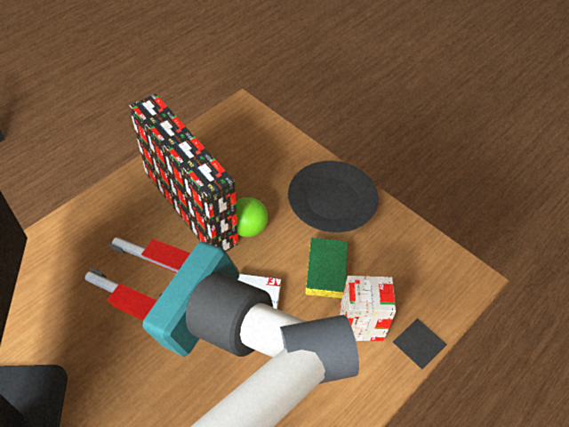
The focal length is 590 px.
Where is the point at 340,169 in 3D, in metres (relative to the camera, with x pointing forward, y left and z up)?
(1.218, -0.115, 0.091)

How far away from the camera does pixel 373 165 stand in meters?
2.231

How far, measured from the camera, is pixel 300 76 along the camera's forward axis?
251.2 centimetres

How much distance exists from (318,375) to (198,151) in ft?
1.925

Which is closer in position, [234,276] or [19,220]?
[234,276]

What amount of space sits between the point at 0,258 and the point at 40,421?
0.842 feet

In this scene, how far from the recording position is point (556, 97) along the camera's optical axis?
2.488 metres

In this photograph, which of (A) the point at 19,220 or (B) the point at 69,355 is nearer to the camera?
(B) the point at 69,355

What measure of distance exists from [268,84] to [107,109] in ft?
2.187

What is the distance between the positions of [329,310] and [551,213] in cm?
141.2

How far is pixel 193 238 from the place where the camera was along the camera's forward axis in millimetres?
1119

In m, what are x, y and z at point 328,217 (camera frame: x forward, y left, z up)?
(1.155, -0.086, -0.008)

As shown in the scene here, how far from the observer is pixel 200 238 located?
1104 mm

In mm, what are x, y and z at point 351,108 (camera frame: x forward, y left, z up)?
(2405, -274, 427)

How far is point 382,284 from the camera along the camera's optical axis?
0.944 metres

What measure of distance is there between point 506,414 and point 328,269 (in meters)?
0.971

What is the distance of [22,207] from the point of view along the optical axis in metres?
2.059

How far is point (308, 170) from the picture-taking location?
3.973 feet

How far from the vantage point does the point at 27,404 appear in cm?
91.7

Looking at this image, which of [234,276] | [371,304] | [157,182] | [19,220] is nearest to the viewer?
[234,276]

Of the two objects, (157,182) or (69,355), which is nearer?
(69,355)

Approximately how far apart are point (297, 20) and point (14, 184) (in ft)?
4.717

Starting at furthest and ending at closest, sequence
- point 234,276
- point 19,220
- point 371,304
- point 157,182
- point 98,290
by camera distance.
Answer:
point 19,220
point 157,182
point 98,290
point 371,304
point 234,276
